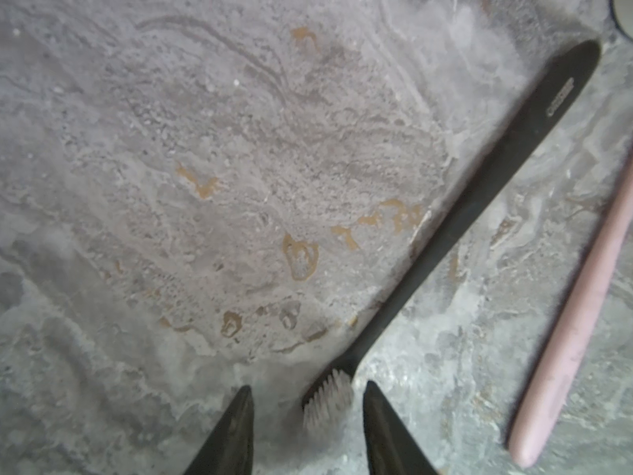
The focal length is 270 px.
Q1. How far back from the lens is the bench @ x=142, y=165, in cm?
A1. 8.7 cm.

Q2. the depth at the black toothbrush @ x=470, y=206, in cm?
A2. 11.0 cm.

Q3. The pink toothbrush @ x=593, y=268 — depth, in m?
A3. 0.120 m.

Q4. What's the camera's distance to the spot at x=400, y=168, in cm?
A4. 10.6 cm.

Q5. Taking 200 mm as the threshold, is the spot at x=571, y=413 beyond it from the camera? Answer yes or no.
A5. No.

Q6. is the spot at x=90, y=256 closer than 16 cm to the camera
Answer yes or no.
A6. Yes.

